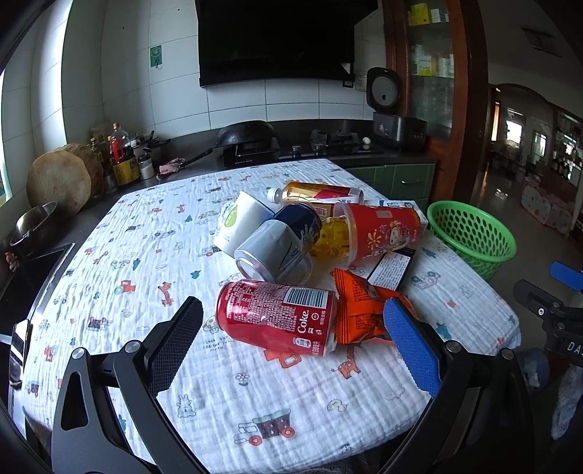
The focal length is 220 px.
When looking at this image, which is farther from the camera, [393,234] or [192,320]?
[393,234]

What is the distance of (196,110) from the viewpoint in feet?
3.337

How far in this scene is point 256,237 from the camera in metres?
0.252

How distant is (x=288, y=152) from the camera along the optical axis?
0.955 meters

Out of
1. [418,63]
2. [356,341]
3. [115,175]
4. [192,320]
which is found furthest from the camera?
[418,63]

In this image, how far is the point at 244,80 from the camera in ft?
3.186

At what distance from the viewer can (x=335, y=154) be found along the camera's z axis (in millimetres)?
928

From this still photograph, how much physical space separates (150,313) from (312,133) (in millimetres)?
1156

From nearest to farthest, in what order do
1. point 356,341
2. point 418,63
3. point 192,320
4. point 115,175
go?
point 192,320, point 356,341, point 115,175, point 418,63

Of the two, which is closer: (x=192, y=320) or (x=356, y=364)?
(x=192, y=320)

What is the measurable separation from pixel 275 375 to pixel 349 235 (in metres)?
0.174

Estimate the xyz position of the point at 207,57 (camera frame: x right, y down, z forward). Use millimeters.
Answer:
(-434, -898, 803)

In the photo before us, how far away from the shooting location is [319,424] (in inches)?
5.59

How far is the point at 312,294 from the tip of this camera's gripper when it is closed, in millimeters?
68

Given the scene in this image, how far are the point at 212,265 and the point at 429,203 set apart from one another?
4.321 feet

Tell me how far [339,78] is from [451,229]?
108.0 cm

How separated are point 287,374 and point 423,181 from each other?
121.1cm

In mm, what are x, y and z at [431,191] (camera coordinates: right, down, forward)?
(833, -263, 1155)

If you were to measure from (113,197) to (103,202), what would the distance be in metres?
0.047

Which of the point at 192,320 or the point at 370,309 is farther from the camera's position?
the point at 370,309

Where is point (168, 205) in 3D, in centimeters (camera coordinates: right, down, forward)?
(-32.9, -7.9, 52.4)

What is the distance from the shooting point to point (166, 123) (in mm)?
989

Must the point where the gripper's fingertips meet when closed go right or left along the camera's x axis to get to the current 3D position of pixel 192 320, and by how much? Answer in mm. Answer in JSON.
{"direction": "left", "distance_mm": 48}

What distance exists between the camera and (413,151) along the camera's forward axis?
1060 mm

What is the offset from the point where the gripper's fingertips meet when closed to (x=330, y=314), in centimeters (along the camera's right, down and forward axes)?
(3.0, 3.0, 4.5)

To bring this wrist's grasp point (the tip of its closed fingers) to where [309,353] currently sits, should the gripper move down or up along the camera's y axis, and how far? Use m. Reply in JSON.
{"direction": "down", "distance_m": 0.069}

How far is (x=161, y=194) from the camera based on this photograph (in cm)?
59.8
